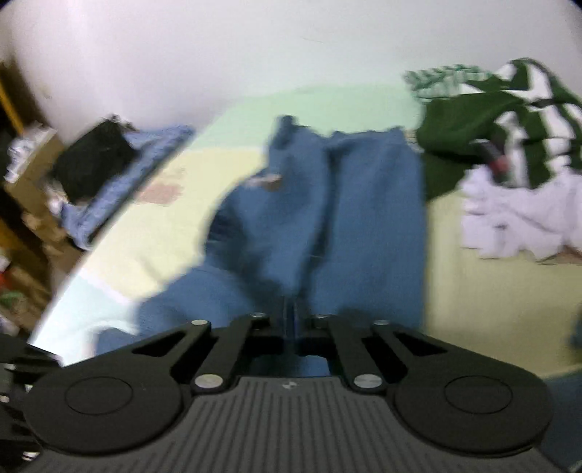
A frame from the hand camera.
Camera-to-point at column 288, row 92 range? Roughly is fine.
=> 58 cm.
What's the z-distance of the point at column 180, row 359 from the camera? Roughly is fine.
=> 7 cm.
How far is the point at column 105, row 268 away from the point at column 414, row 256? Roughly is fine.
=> 43 cm.
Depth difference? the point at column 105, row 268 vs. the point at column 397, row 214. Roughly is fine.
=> 11 cm.
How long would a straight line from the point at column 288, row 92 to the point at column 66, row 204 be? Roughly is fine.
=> 72 cm.
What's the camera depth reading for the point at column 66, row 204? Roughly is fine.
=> 60 cm.
